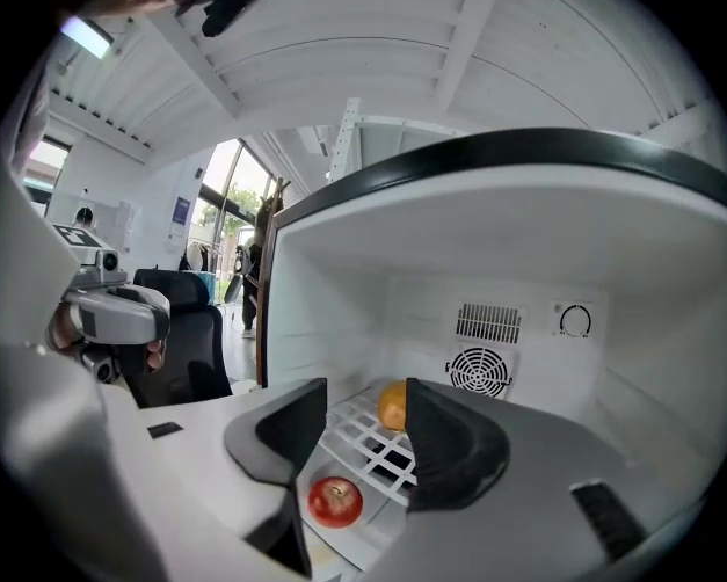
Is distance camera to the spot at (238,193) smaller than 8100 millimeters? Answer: yes
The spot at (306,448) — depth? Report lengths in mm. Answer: 68
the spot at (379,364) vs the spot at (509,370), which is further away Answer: spot at (379,364)
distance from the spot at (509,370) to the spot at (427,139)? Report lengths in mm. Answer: 841
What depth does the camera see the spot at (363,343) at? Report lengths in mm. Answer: 285
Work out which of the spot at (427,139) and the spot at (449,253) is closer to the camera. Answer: spot at (449,253)
